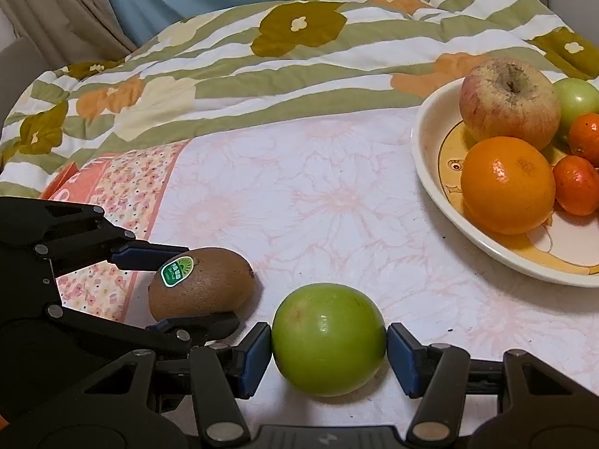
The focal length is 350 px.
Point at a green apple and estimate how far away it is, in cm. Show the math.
Location: (327, 330)
Edges: (272, 339), (385, 339)
Apparent size = 385 - 272 = 113 px
Actual size ~ 4.4 cm
Distance = focal length * actual size / apparent size = 350 * 4.4 / 113 = 13.6 cm
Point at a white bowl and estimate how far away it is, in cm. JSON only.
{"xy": [579, 239], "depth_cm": 18.3}
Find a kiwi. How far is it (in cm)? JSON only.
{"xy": [204, 281], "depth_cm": 18.2}
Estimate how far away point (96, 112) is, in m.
0.78
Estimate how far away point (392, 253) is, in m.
0.21
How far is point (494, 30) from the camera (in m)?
0.61
